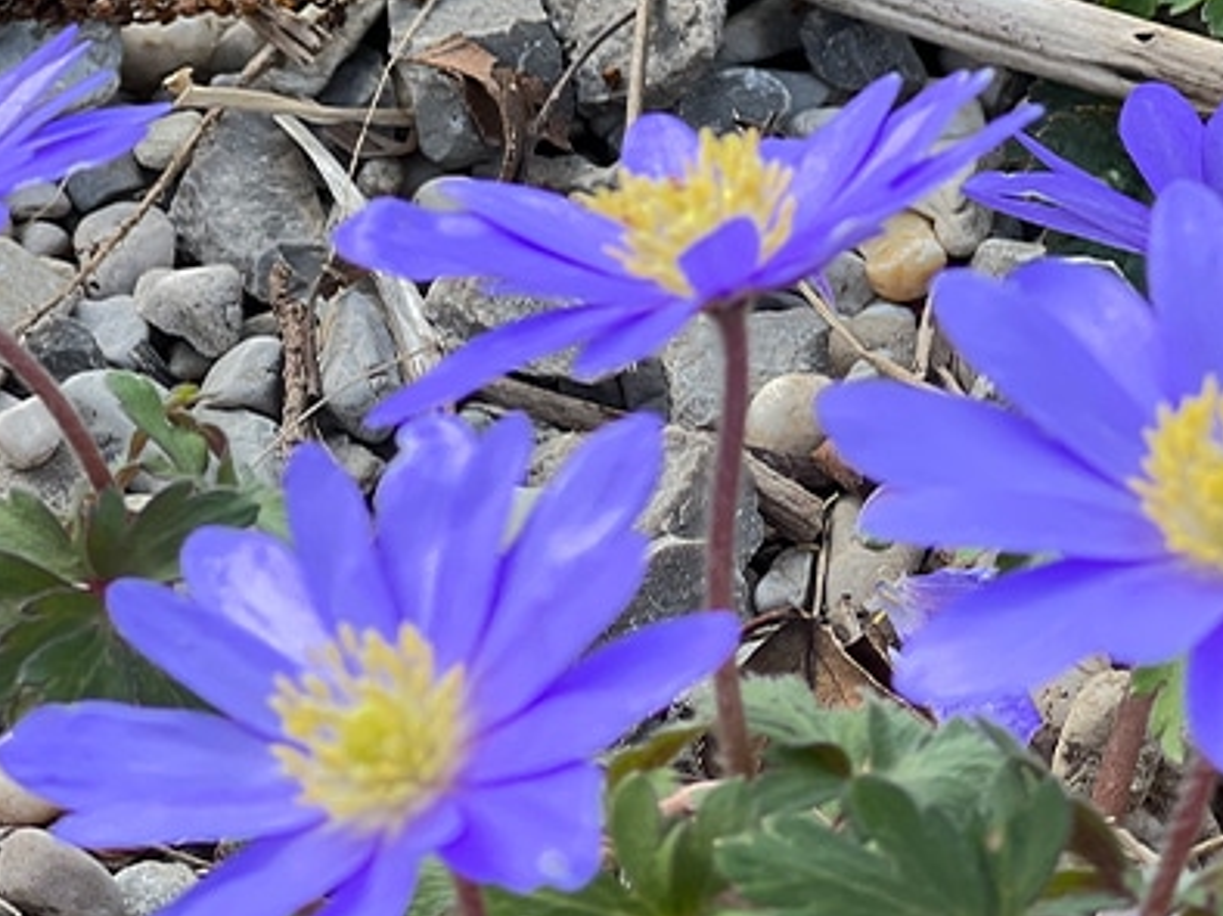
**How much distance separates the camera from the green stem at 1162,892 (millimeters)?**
203 mm

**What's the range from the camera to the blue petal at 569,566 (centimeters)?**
19.7 cm

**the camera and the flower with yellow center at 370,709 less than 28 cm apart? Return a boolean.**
True

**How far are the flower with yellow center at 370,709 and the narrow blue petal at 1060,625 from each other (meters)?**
0.035 m

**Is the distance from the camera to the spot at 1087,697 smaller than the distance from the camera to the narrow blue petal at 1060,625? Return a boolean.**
False

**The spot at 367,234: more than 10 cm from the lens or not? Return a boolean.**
True

